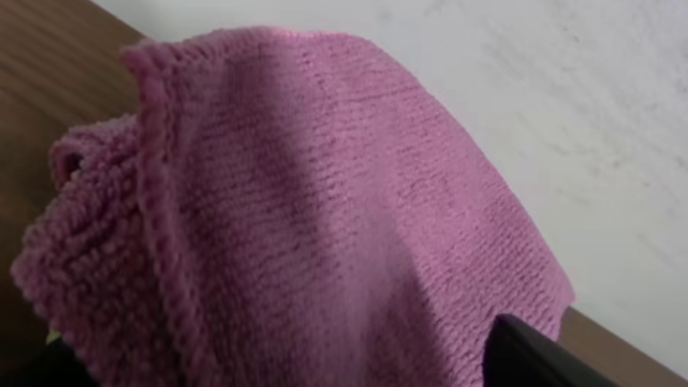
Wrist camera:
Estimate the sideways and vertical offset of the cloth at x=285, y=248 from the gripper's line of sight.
0.004 metres left; 0.014 metres up
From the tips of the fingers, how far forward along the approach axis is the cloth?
approximately 0.010 metres
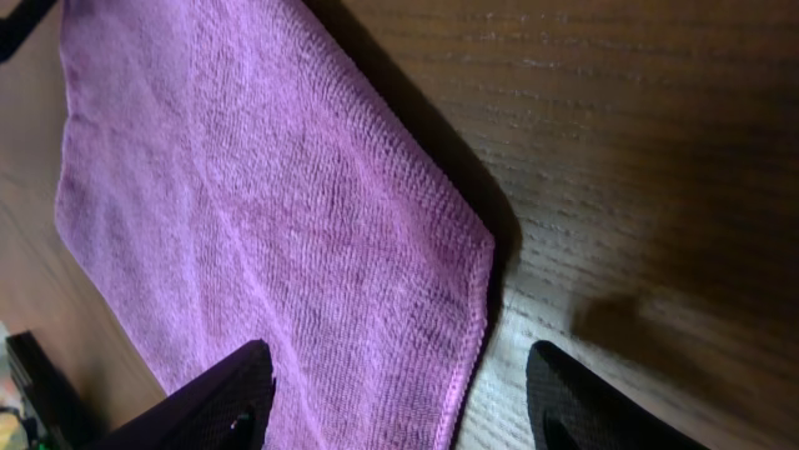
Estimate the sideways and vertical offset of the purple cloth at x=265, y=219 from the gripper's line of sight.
0.052 metres left; 0.006 metres up
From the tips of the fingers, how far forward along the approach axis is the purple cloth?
approximately 0.073 metres
